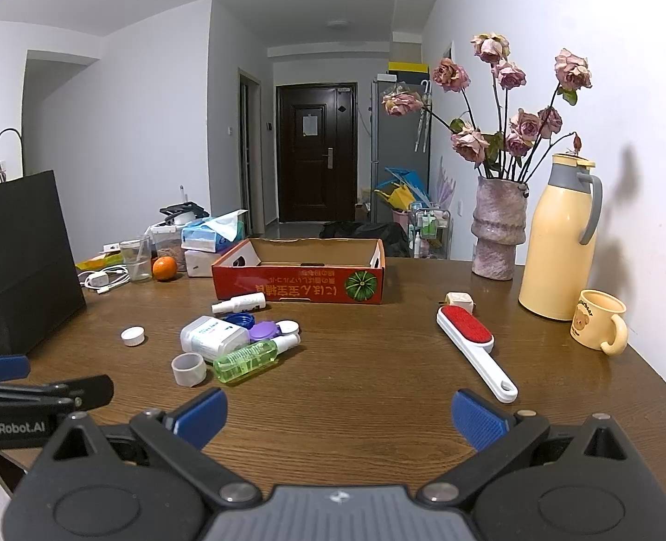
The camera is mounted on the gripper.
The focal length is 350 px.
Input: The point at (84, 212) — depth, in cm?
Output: 306 centimeters
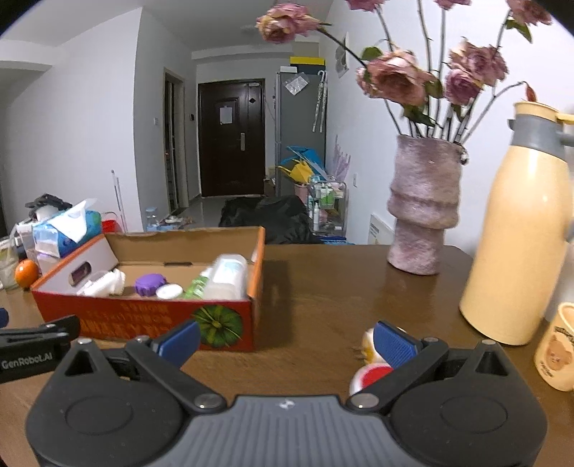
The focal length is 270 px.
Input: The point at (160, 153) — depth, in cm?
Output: 292 centimeters
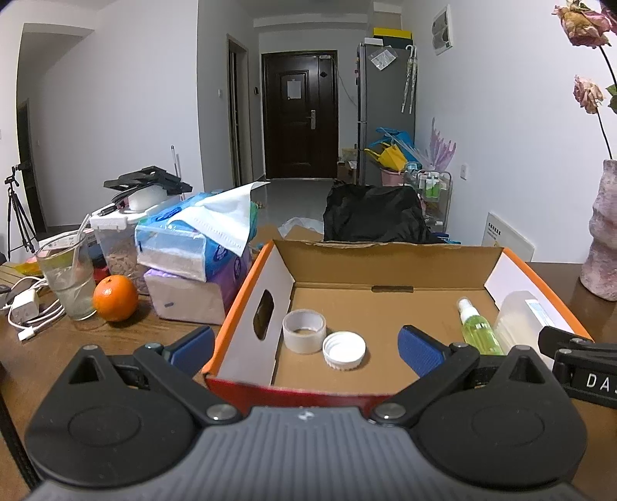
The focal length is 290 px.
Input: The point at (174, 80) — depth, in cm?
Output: 204 centimeters
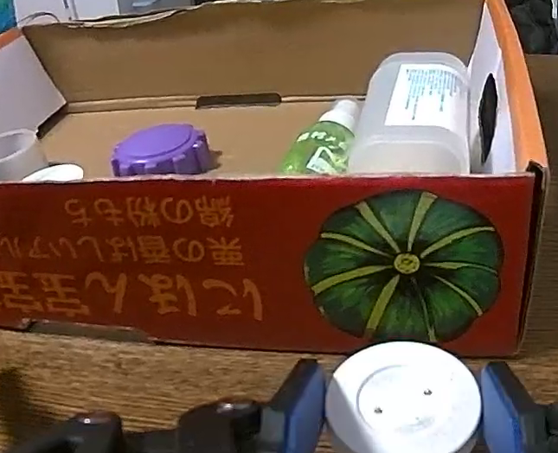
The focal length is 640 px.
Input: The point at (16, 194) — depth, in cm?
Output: 21 centimeters
